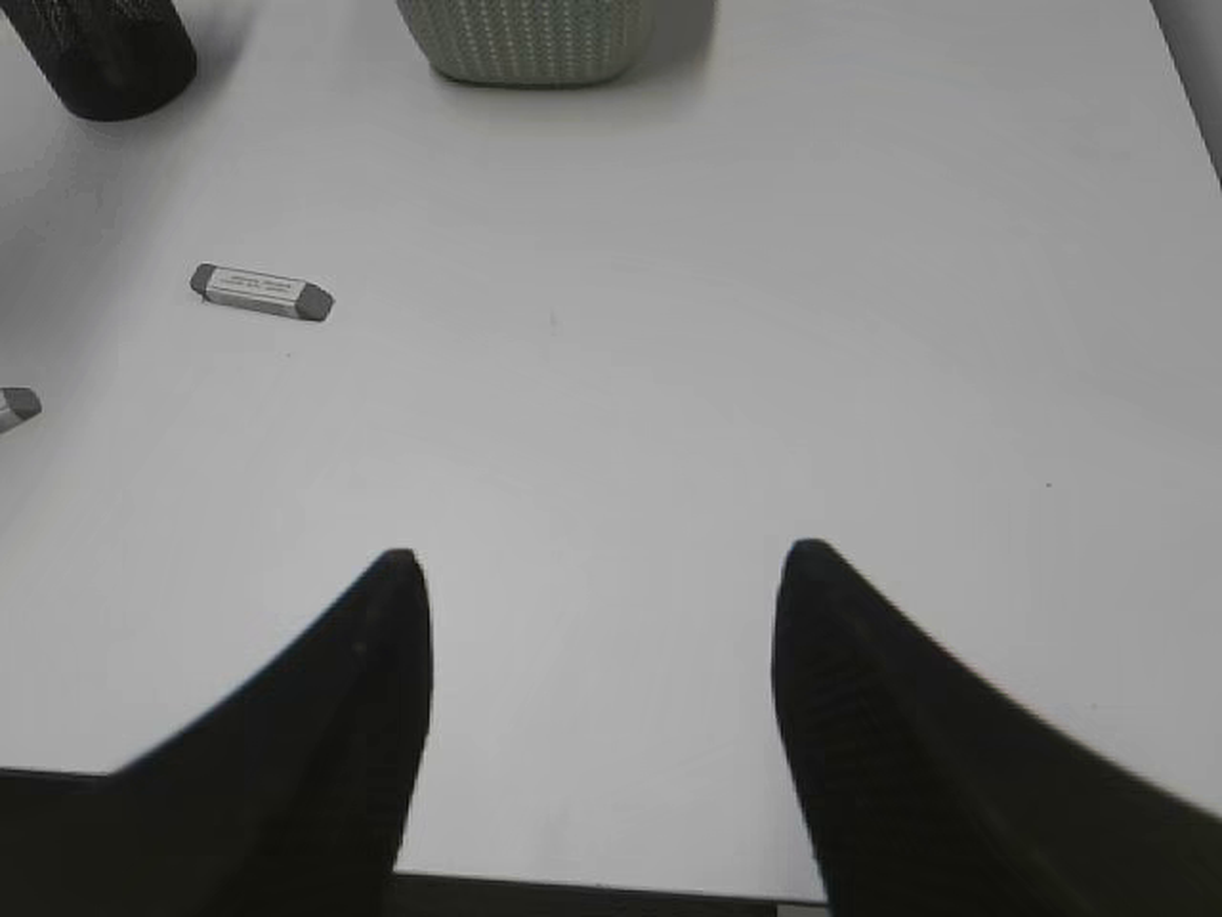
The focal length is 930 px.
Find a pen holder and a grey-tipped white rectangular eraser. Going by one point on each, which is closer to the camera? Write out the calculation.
Pen holder: at (493, 42), depth ~ 49.0 cm
Grey-tipped white rectangular eraser: at (235, 287), depth ~ 44.3 cm
Comparison: 44.3 < 49.0
Closer: grey-tipped white rectangular eraser
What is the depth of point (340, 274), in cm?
45.8
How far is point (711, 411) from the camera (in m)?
0.41
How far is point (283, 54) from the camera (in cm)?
54.3
